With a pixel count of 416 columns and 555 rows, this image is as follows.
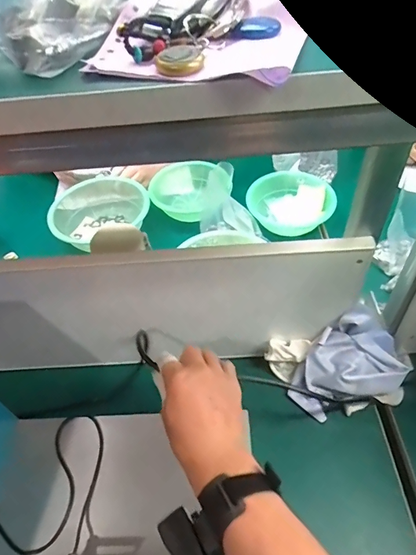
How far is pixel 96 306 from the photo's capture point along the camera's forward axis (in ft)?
1.788

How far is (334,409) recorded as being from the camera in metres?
0.544

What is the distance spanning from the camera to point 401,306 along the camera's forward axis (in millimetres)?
535

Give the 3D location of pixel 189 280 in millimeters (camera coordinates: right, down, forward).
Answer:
(-23, 3, 513)

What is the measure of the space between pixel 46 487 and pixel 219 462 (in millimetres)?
258

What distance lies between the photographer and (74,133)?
0.761 feet

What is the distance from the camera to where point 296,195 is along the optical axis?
0.816m

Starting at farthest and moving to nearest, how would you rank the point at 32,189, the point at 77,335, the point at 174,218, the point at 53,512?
the point at 32,189 > the point at 174,218 > the point at 77,335 > the point at 53,512

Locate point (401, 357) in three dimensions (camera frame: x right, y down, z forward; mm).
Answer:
(279, 116, 581)

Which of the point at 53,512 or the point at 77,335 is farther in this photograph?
the point at 77,335

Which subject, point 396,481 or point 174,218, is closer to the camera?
point 396,481

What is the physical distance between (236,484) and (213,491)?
0.020 meters

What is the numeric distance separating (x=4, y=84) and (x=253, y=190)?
0.594 m

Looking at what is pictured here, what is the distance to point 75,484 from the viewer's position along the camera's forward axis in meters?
0.477

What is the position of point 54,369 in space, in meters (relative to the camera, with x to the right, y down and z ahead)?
(-0.231, 0.139, 0.608)

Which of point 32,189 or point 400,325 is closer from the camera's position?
point 400,325

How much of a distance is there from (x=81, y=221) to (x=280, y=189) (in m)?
0.409

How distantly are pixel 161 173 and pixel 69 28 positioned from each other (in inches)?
24.22

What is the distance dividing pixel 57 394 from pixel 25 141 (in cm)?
44.2

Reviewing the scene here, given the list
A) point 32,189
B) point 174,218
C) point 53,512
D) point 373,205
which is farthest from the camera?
point 32,189

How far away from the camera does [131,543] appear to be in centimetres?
44.0

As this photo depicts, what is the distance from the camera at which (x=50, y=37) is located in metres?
0.232

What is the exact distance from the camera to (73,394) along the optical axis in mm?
579
